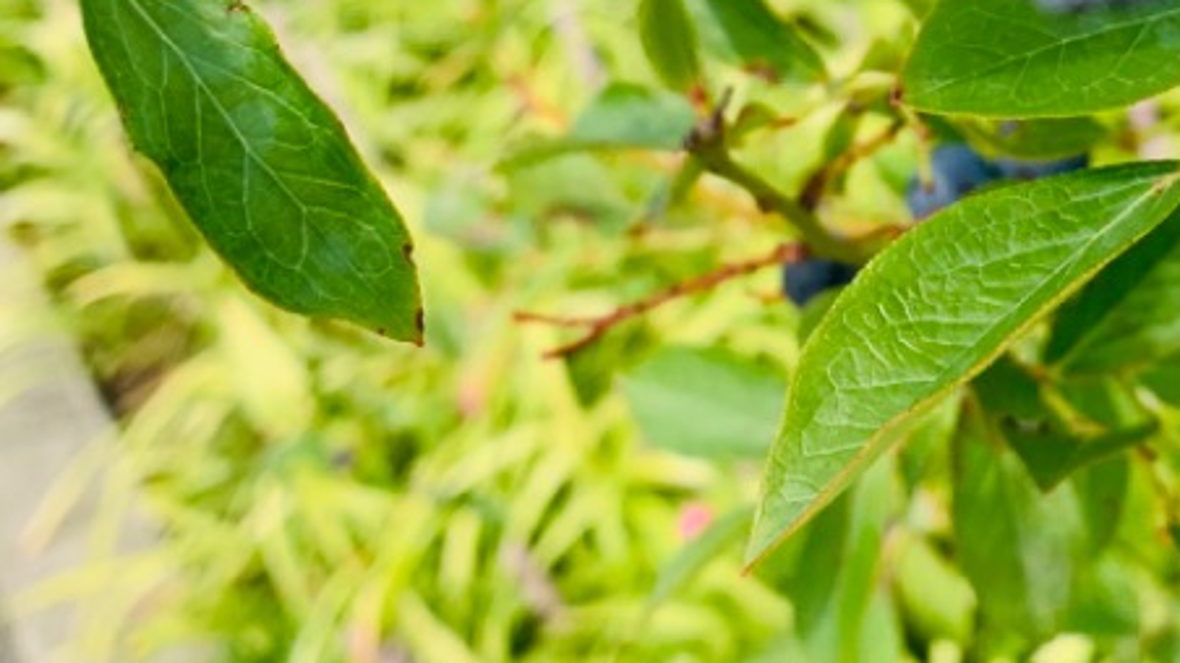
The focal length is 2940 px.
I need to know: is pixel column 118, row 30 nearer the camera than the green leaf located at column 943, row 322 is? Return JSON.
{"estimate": false}

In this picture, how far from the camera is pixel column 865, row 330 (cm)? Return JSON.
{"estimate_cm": 17.8}

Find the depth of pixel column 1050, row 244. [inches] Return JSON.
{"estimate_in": 7.3}

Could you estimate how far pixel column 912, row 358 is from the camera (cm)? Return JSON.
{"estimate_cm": 17.6}

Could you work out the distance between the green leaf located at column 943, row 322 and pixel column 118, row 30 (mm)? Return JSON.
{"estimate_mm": 66}

